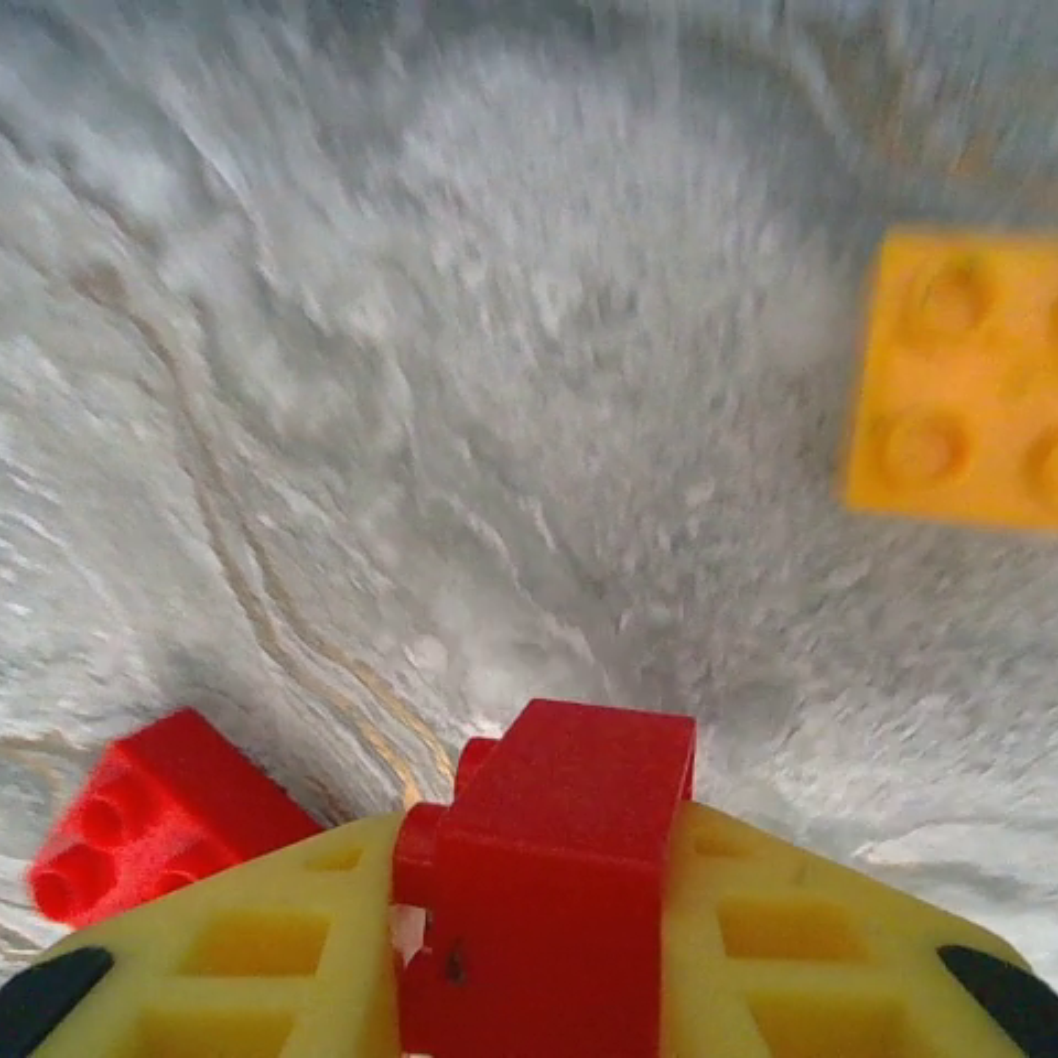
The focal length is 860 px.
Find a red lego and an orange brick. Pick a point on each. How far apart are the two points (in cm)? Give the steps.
Red lego: at (170, 810), depth ≈ 12.8 cm
Orange brick: at (1023, 358), depth ≈ 9.2 cm
Difference in the image plane ≈ 12.2 cm
Depth difference = 12.8 - 9.2 = 3.6 cm
Distance = √(difference in the image plane² + depth difference²) = √(12.2² + 3.6²) = 12.7 cm
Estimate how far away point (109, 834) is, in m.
0.127
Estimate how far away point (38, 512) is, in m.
0.151
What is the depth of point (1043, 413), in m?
0.092
